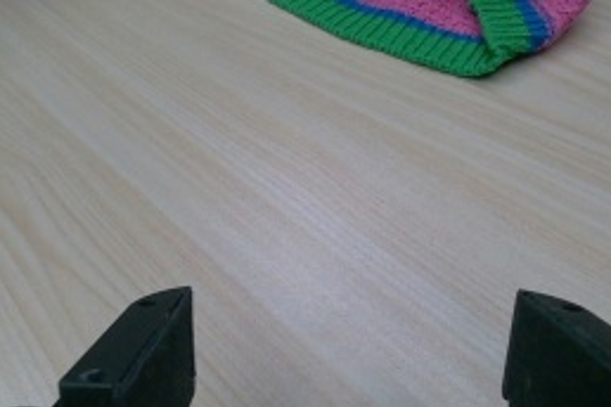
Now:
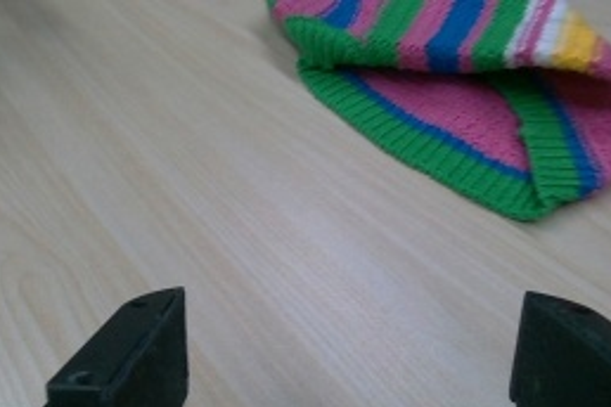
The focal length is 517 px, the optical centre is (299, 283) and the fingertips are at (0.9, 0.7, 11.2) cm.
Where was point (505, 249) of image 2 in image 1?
[465, 104]
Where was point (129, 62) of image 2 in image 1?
out of view
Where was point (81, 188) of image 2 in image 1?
[43, 99]
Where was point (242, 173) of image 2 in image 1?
[202, 71]
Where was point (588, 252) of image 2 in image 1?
[547, 97]
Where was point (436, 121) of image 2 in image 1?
[388, 5]
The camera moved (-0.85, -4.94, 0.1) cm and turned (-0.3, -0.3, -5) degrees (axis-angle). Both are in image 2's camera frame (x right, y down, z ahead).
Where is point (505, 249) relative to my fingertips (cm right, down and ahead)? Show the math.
In image 1: (465, 104)
Lens distortion: small
Without the rotation = (465, 104) rotated by (0.3, 0.3, 5) degrees = (483, 116)
Shift in y = 116 - 249 = -133 px
Pixels from centre = 116 - 283 = -167 px
Depth = (focal length × move down - pixels from centre × move ahead) / shift = (517 × (-4.94) - (-167) × 0.1) / (-133) = (-2553.98 - (-16.7)) / (-133) = -2537.28 / (-133) = 19.1 cm
Right of the camera = (x - centre x) × depth / focal length = (505 - 299) × 19.1 / 517 = 7.6 cm
Down from the camera = (y - centre y) × depth / focal length = (249 - 283) × 19.1 / 517 = -1.3 cm
From the fingertips = (right, down, depth) - fingertips = (7.6, -1.3, 19.1) - (0.9, 0.7, 11.2) = (6.7, -2.0, 7.9) cm
Would the fingertips close on that exact spot? no
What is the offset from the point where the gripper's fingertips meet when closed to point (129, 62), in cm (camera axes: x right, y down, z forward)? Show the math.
In image 1: out of view, so can't triangulate
Depth ≈ 27.2 cm
Right of the camera ≈ -9.1 cm
Down from the camera ≈ -11.7 cm
From the fingertips = (right, down, depth) - fingertips = (-9.1, -11.7, 27.2) - (0.9, 0.7, 11.2) = (-10.0, -12.4, 16.0) cm
Would the fingertips close on that exact spot? no
